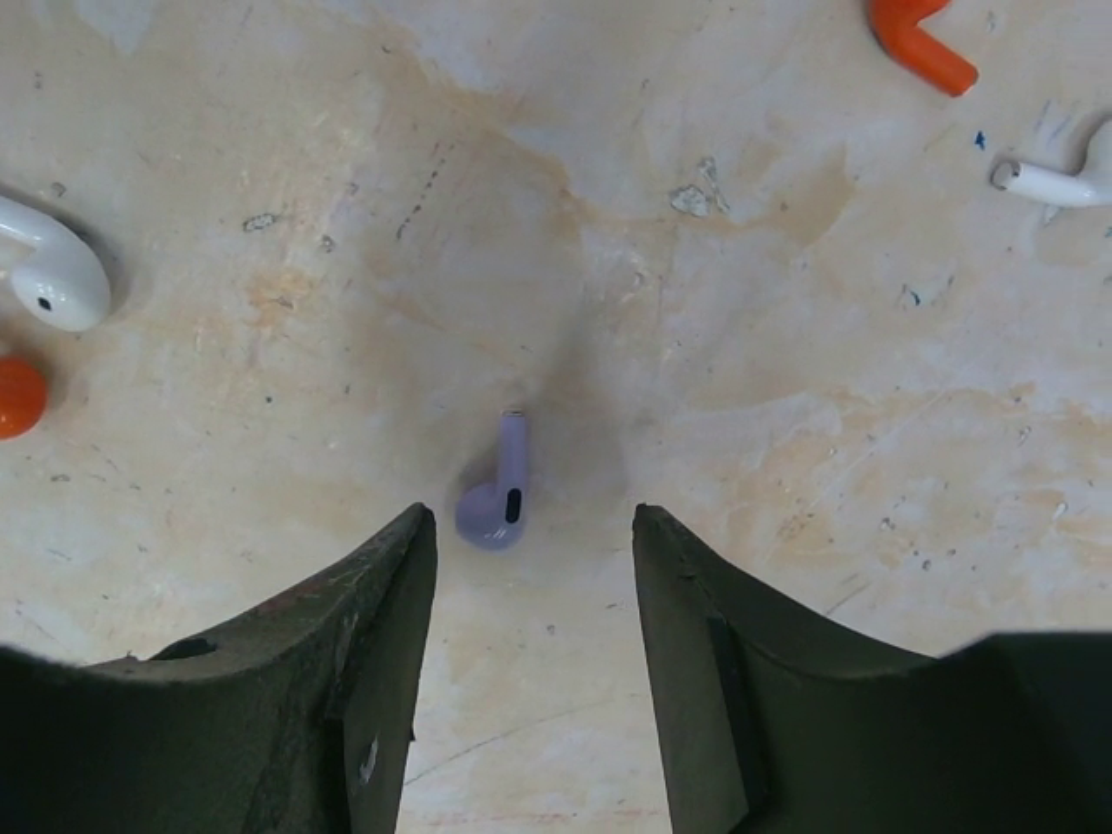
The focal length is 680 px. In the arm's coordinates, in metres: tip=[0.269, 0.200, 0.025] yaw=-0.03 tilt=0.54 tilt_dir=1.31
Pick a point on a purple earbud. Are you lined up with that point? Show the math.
Purple earbud: at (499, 496)
Spot straight below the gripper: (533, 492)
Offset right in the picture ≈ -0.008 m
Offset up in the picture ≈ 0.001 m
Picture right, in the arm's axes = (cos(yaw), sin(yaw)) = (cos(-0.03), sin(-0.03)) = (1.000, -0.030)
Picture up, in the arm's axes = (-sin(yaw), cos(yaw)) = (0.030, 1.000)
Move = offset right × picture right + offset up × picture up = -0.008 × (1.000, -0.030) + 0.001 × (0.030, 1.000) = (-0.008, 0.001) m
Goal = tip + move = (0.269, 0.200) + (-0.008, 0.001) = (0.261, 0.201) m
Distance to move = √((-0.008)² + 0.001²) = 0.008 m
Lined up (within 0.02 m)? 0.008 < 0.02, so yes
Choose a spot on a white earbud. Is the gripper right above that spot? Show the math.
White earbud: at (52, 270)
Spot straight below the gripper: (533, 492)
Offset right in the picture ≈ -0.087 m
Offset up in the picture ≈ 0.054 m
Picture right, in the arm's axes = (cos(yaw), sin(yaw)) = (cos(-0.03), sin(-0.03)) = (1.000, -0.030)
Picture up, in the arm's axes = (-sin(yaw), cos(yaw)) = (0.030, 1.000)
Move = offset right × picture right + offset up × picture up = -0.087 × (1.000, -0.030) + 0.054 × (0.030, 1.000) = (-0.085, 0.057) m
Goal = tip + move = (0.269, 0.200) + (-0.085, 0.057) = (0.184, 0.257) m
Distance to move = √((-0.085)² + 0.057²) = 0.102 m
Lined up (within 0.02 m)? 0.102 ≥ 0.02, so no
